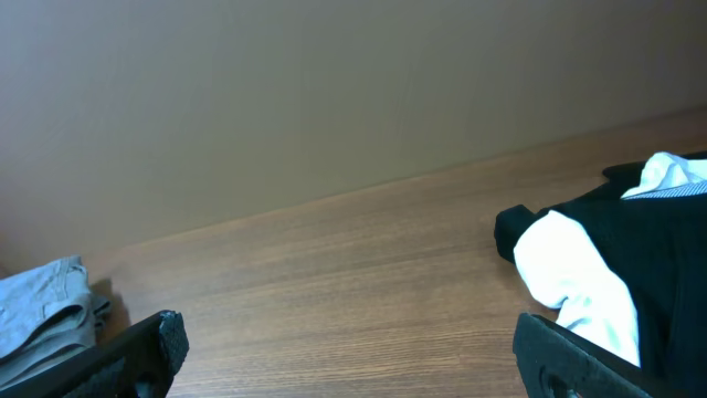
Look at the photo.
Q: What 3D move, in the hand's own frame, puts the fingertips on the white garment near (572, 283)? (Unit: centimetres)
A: right by 17.6 centimetres, down by 10.9 centimetres and forward by 15.9 centimetres
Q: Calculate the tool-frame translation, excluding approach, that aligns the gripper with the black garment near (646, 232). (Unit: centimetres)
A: right by 26.6 centimetres and down by 9.1 centimetres
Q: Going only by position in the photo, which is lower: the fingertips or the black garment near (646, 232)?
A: the fingertips
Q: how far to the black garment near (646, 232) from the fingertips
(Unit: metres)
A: ~0.350 metres
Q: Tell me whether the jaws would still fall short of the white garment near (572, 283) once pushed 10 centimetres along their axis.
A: yes
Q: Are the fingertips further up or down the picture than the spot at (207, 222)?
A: down
